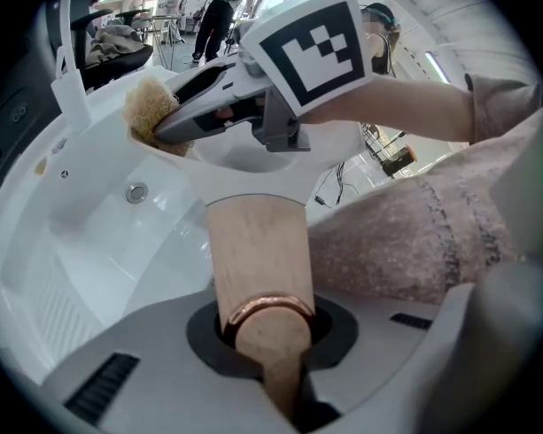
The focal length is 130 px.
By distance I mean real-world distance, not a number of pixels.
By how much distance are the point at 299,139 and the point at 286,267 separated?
0.534 ft

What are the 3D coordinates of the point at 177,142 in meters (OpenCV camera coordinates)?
(-0.094, -0.075, 0.107)

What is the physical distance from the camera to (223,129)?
0.344ft

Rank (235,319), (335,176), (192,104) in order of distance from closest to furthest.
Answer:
1. (235,319)
2. (192,104)
3. (335,176)

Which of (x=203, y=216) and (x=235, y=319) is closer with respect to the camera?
(x=235, y=319)

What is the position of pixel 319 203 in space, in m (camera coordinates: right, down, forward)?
(0.569, -0.162, 1.533)

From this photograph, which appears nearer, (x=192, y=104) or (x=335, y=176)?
(x=192, y=104)

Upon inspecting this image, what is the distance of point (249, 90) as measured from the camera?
2.65 inches

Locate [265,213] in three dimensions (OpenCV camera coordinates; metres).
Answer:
(-0.003, -0.001, 0.065)

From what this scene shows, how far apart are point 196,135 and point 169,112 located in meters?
0.038

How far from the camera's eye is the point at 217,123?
99 mm

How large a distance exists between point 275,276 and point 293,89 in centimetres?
11.2

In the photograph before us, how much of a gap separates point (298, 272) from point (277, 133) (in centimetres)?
10.8

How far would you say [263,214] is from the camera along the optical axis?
0.064 metres

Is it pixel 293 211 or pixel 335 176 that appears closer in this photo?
pixel 293 211

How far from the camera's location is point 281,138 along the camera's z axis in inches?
5.54

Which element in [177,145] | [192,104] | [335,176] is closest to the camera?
[192,104]

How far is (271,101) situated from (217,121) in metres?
0.053

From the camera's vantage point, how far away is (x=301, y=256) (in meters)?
0.065

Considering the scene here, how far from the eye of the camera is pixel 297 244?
0.066 m

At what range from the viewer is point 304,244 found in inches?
2.63

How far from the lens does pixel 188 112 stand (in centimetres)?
8.2

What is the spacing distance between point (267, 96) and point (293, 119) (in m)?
0.028
